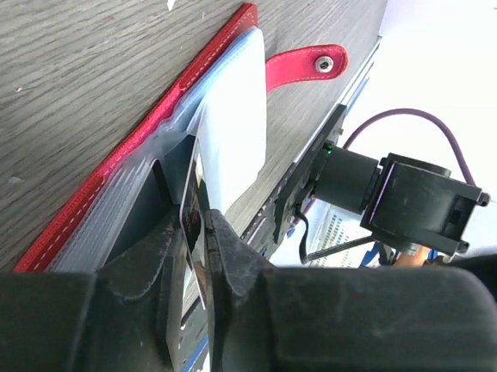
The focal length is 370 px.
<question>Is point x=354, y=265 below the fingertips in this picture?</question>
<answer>Yes.</answer>
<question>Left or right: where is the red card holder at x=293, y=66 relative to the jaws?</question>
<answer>Right.</answer>
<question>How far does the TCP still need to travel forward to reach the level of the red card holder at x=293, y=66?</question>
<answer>8.9 cm.</answer>
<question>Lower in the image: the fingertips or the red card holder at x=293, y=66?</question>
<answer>The fingertips.</answer>
